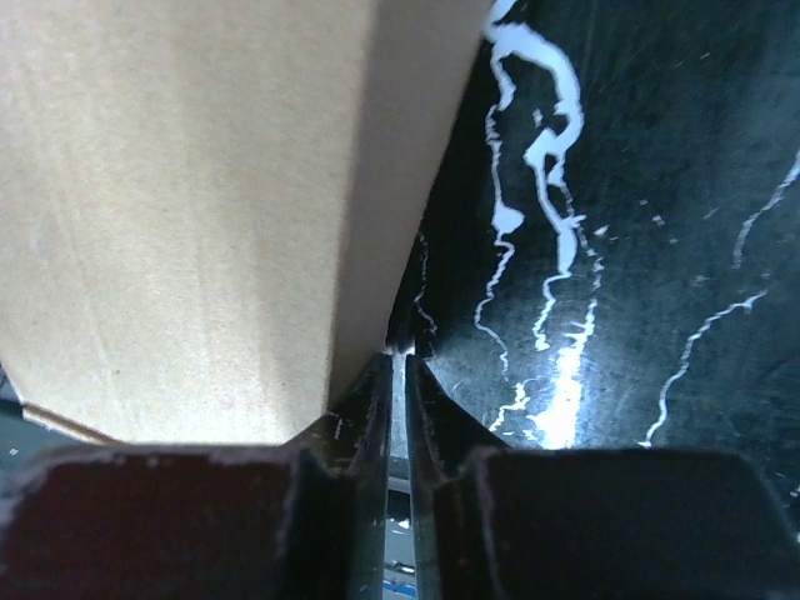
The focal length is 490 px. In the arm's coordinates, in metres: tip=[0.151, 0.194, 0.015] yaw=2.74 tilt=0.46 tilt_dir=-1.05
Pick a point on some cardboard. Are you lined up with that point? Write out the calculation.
Cardboard: pixel (218, 165)
Spot straight below the gripper: (407, 355)
Error right in the picture: about -0.018 m
Error up in the picture: about 0.073 m
Picture right, in the arm's axes = (cos(yaw), sin(yaw)) = (cos(2.74), sin(2.74)) = (-0.920, 0.391)
Picture up, in the arm's axes = (-sin(yaw), cos(yaw)) = (-0.391, -0.920)
Move = error right * picture right + error up * picture up = -0.018 * (-0.920, 0.391) + 0.073 * (-0.391, -0.920) = (-0.012, -0.074) m
Goal = tip + move = (0.151, 0.194) + (-0.012, -0.074) = (0.139, 0.120) m
Distance to move = sqrt((-0.012)^2 + (-0.074)^2) = 0.075 m
Lined up (within 0.02 m)? 0.075 >= 0.02, so no
